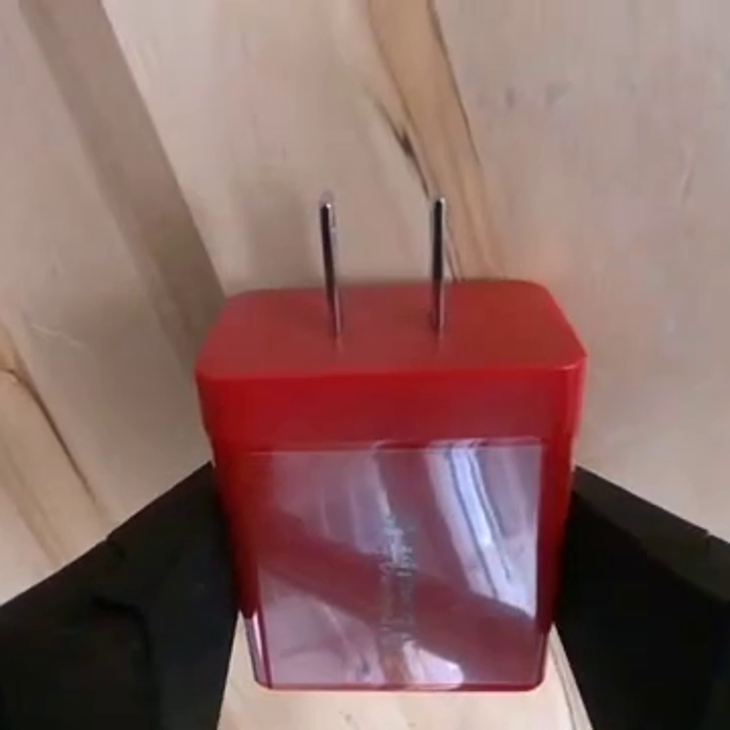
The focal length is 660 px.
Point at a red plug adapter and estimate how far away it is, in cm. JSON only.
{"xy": [392, 414], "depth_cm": 7.5}
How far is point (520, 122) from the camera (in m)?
0.081
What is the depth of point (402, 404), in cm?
7.4
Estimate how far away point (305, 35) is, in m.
0.080
